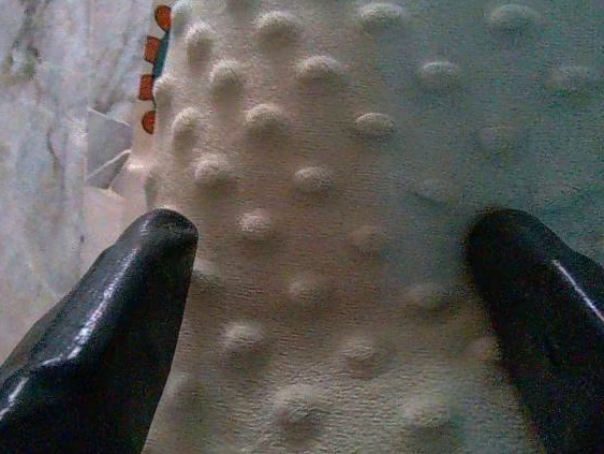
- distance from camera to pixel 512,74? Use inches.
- It's 3.8 in away.
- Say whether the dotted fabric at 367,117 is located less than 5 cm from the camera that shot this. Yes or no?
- no
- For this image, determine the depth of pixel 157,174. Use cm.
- Around 12.0 cm.
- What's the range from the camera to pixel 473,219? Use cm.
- Around 9.5 cm.
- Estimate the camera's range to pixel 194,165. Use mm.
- The depth is 109 mm.
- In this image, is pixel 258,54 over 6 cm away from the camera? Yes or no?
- yes
